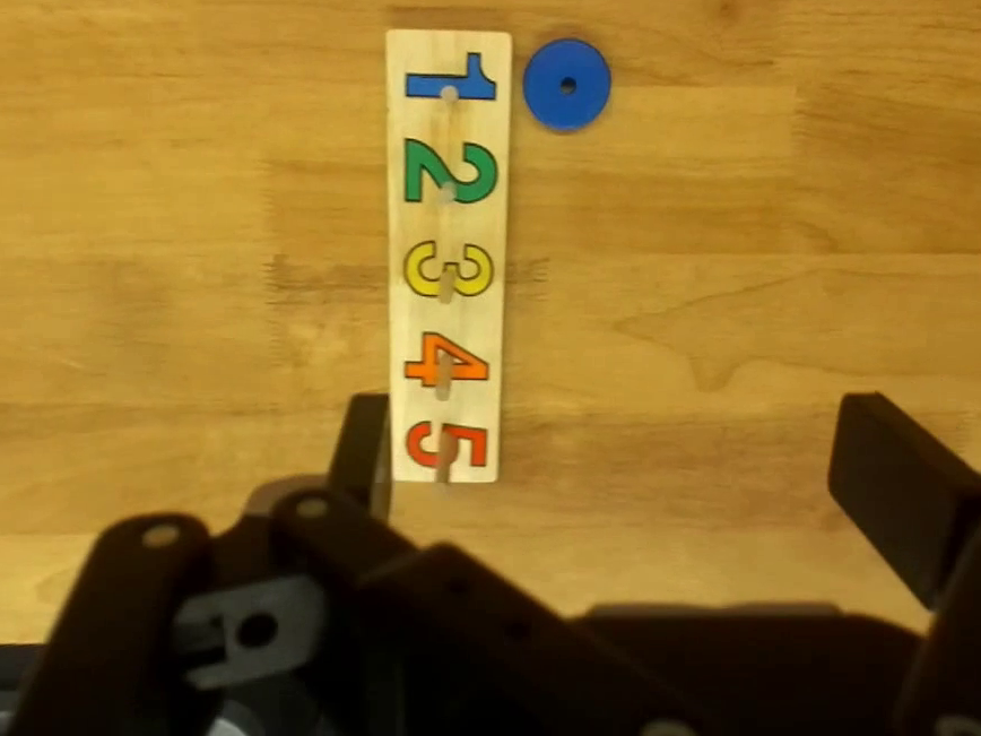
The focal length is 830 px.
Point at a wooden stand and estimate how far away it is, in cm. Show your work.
Position in the image: (469, 223)
Edges: (449, 31), (449, 482)
Apparent size = 482 - 31 = 451 px
Real size ≈ 22.2 cm
Depth = focal length · real size / apparent size = 830 · 22.2 / 451 = 40.9 cm
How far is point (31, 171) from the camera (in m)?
0.389
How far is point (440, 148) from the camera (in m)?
0.380
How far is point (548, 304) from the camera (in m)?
0.407
